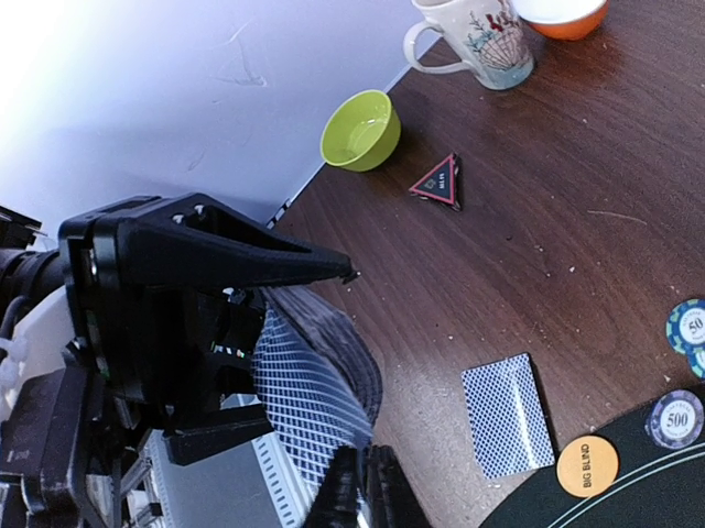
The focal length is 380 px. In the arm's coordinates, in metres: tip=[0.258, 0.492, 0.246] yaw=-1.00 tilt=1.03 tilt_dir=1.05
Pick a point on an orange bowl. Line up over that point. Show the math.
Orange bowl: pixel (574, 30)
Where the gripper would land: (540, 426)
Offset right in the image ~ 0.149 m
Offset up in the image ~ 0.354 m
Image right, in the arm's axes = (cos(yaw), sin(yaw)) = (cos(-1.00), sin(-1.00)) = (0.540, -0.841)
Image up, in the arm's axes = (-sin(yaw), cos(yaw)) = (0.841, 0.540)
Move = offset right * image right + offset up * image up = 0.149 * (0.540, -0.841) + 0.354 * (0.841, 0.540) = (0.378, 0.066) m
Goal = tip + move = (0.258, 0.492) + (0.378, 0.066) = (0.636, 0.558) m
Distance to move = sqrt(0.378**2 + 0.066**2) = 0.384 m
Lined up before moving (within 0.02 m)? 0.384 >= 0.02, so no
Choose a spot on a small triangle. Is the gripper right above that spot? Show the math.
Small triangle: pixel (438, 184)
Where the gripper would land: (540, 426)
Offset right in the image ~ -0.059 m
Offset up in the image ~ 0.251 m
Image right, in the arm's axes = (cos(yaw), sin(yaw)) = (cos(-1.00), sin(-1.00)) = (0.540, -0.841)
Image up, in the arm's axes = (-sin(yaw), cos(yaw)) = (0.841, 0.540)
Move = offset right * image right + offset up * image up = -0.059 * (0.540, -0.841) + 0.251 * (0.841, 0.540) = (0.179, 0.185) m
Goal = tip + move = (0.258, 0.492) + (0.179, 0.185) = (0.437, 0.677) m
Distance to move = sqrt(0.179**2 + 0.185**2) = 0.257 m
Lined up (within 0.02 m)? 0.257 >= 0.02, so no
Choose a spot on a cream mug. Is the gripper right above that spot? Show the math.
Cream mug: pixel (483, 32)
Where the gripper would land: (540, 426)
Offset right in the image ~ 0.055 m (measured in the arm's xy plane; from this camera angle, the point appears left of the landing spot)
Offset up in the image ~ 0.338 m
Image right, in the arm's axes = (cos(yaw), sin(yaw)) = (cos(-1.00), sin(-1.00)) = (0.540, -0.841)
Image up, in the arm's axes = (-sin(yaw), cos(yaw)) = (0.841, 0.540)
Move = offset right * image right + offset up * image up = 0.055 * (0.540, -0.841) + 0.338 * (0.841, 0.540) = (0.314, 0.136) m
Goal = tip + move = (0.258, 0.492) + (0.314, 0.136) = (0.572, 0.628) m
Distance to move = sqrt(0.314**2 + 0.136**2) = 0.342 m
Lined up (within 0.02 m)? 0.342 >= 0.02, so no
